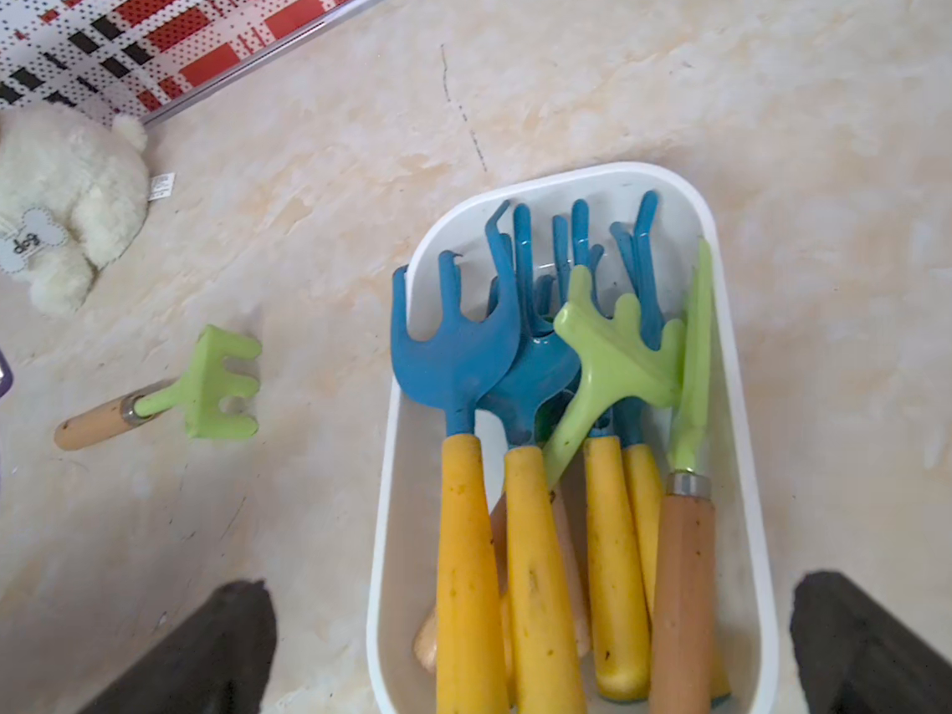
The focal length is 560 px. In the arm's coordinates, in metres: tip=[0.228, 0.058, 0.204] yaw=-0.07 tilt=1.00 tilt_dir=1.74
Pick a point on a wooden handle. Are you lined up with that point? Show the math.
Wooden handle: at (685, 566)
Where the gripper would land if it went straight down: (662, 628)
Error right in the image: about 0.012 m
Error up in the image: about 0.021 m
Image right, in the arm's axes = (cos(yaw), sin(yaw)) = (cos(-0.07), sin(-0.07)) = (0.998, -0.070)
Image up, in the arm's axes = (-sin(yaw), cos(yaw)) = (0.070, 0.998)
Move = error right * image right + error up * image up = 0.012 * (0.998, -0.070) + 0.021 * (0.070, 0.998) = (0.013, 0.020) m
New position = tip + move = (0.228, 0.058) + (0.013, 0.020) = (0.241, 0.078) m
Length of the move = sqrt(0.013^2 + 0.020^2) = 0.024 m
Lined up (within 0.02 m)? 0.024 >= 0.02, so no
